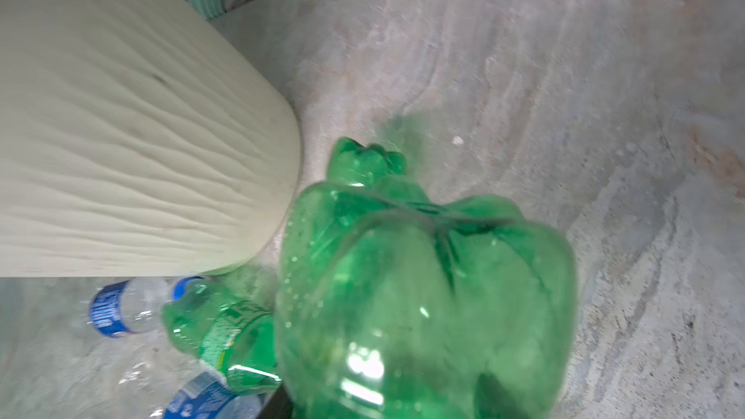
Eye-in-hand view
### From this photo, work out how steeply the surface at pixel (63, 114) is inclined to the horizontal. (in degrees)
87

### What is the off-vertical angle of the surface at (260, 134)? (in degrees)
5

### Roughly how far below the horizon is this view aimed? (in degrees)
61

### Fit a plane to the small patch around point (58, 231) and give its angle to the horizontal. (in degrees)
87

